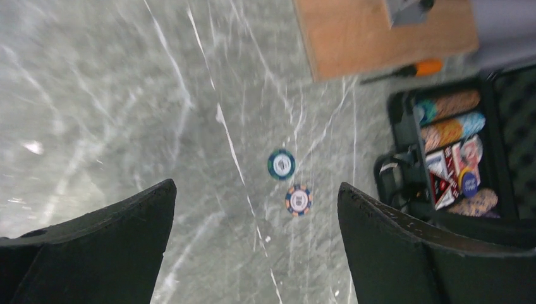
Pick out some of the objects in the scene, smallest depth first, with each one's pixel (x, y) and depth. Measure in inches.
1. poker chip: [281, 164], 13.9 in
2. poker chip: [298, 198], 14.3 in
3. wooden board: [341, 38], 15.8 in
4. colorful cylindrical bottle: [429, 111], 16.9 in
5. colorful cylindrical bottle: [447, 132], 17.7 in
6. red and white package: [440, 166], 18.5 in
7. orange screwdriver: [426, 67], 18.6 in
8. poker chip: [468, 182], 19.4 in
9. black case: [507, 102], 19.5 in
10. red and white package: [468, 155], 19.9 in

